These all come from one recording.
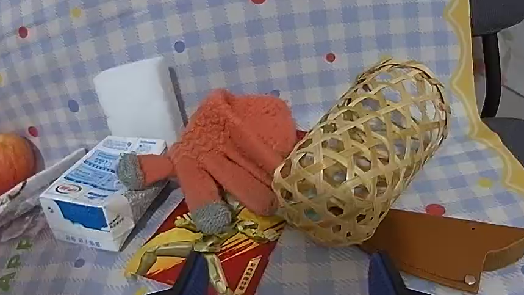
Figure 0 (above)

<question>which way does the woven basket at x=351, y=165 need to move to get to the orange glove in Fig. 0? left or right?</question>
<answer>left</answer>
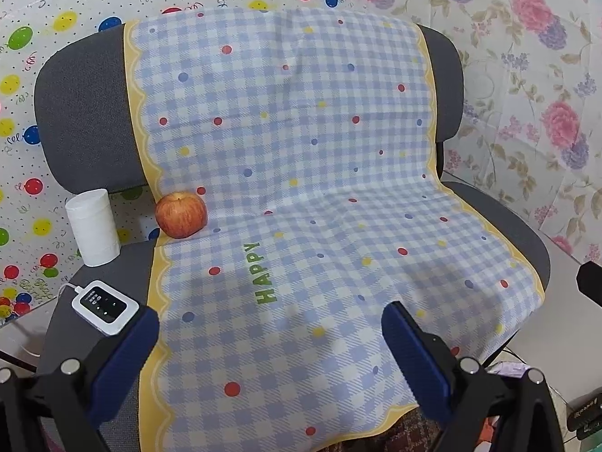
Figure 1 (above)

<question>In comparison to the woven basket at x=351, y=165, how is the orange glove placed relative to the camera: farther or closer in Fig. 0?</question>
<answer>farther</answer>
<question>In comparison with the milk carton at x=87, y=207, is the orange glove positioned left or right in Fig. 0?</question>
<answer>right</answer>
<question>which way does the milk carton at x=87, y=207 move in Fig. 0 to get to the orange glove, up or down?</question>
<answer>up</answer>
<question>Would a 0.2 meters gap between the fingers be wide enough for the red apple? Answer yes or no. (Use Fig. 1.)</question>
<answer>yes</answer>
